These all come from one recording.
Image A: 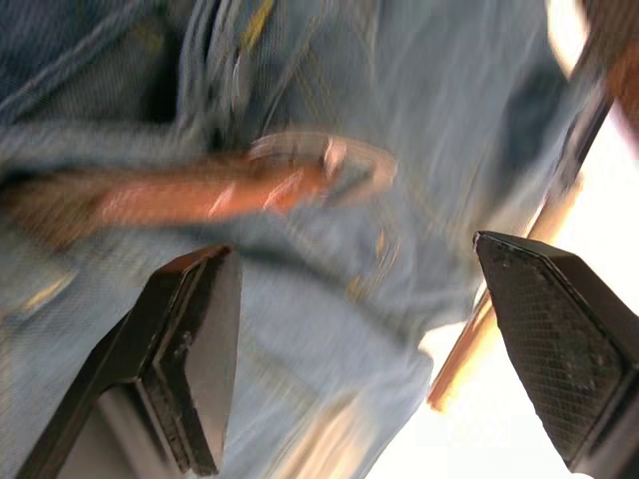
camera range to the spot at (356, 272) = 0.221 metres
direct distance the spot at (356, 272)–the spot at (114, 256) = 0.136 metres
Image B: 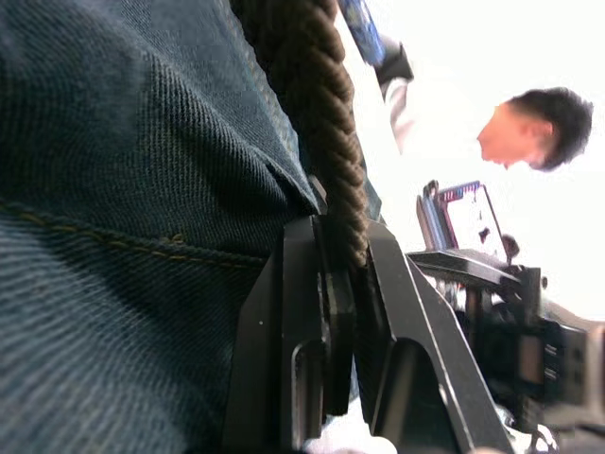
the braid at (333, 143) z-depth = 0.065 metres
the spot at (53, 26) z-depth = 0.057 metres
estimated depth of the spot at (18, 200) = 0.062 metres
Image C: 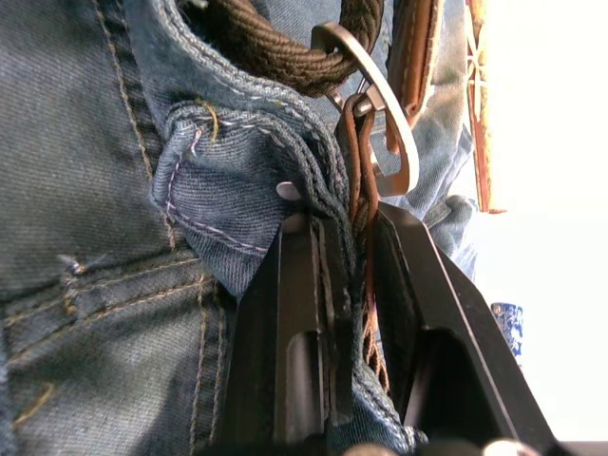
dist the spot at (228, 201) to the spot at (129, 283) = 0.031 metres
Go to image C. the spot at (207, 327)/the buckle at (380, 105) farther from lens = the spot at (207, 327)
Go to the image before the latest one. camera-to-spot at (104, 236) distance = 0.072 metres
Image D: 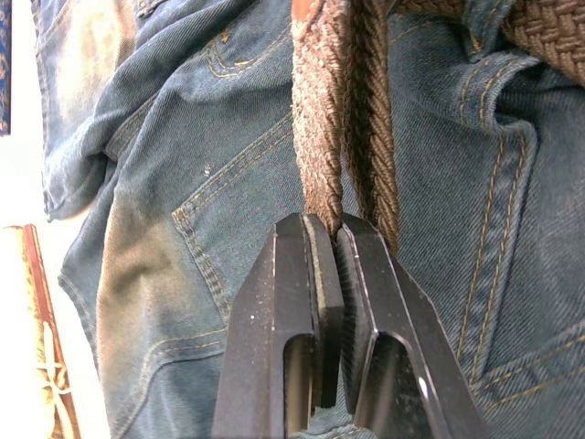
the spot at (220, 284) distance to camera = 0.213 metres
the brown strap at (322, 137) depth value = 0.084 metres
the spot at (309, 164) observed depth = 0.092 metres
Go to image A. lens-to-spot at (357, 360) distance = 0.265 metres
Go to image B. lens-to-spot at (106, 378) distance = 0.064 metres
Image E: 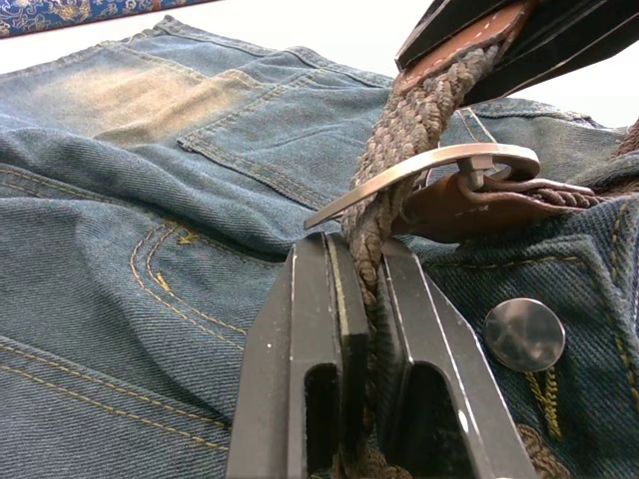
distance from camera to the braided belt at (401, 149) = 0.077 metres
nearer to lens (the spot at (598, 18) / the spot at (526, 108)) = the spot at (598, 18)
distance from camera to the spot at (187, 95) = 0.294 metres
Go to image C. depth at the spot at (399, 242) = 0.073 metres
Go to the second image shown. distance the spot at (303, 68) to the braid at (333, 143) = 0.014 metres
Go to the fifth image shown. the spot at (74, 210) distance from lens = 0.166 metres
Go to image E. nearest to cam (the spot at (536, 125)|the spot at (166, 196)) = the spot at (166, 196)
